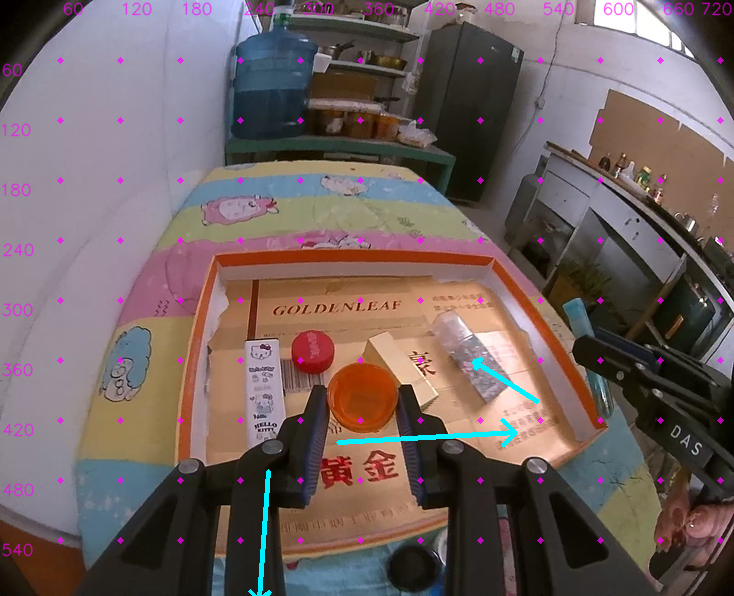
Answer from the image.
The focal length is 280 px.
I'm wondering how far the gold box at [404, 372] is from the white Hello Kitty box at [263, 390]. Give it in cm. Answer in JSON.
{"answer_cm": 9.1}

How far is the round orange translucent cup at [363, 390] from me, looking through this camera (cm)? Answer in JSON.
{"answer_cm": 12.2}

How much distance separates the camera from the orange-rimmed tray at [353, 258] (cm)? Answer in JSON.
{"answer_cm": 26.2}

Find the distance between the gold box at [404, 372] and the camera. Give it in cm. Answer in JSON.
{"answer_cm": 18.2}

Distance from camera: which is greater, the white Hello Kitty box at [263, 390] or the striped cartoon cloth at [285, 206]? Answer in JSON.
{"answer": "striped cartoon cloth"}

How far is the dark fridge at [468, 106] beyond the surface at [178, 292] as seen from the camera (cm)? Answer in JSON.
{"answer_cm": 121.2}

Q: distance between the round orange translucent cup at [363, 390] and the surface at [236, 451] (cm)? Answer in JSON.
{"answer_cm": 9.2}

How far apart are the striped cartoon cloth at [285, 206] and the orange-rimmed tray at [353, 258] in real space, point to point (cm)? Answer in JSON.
{"answer_cm": 19.2}

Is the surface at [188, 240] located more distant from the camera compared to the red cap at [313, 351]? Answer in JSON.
{"answer": true}

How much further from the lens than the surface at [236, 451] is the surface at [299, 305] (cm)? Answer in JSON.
{"answer_cm": 9.5}

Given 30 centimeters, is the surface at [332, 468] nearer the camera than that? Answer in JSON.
{"answer": true}

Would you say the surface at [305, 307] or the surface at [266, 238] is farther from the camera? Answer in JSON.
{"answer": "surface at [266, 238]"}

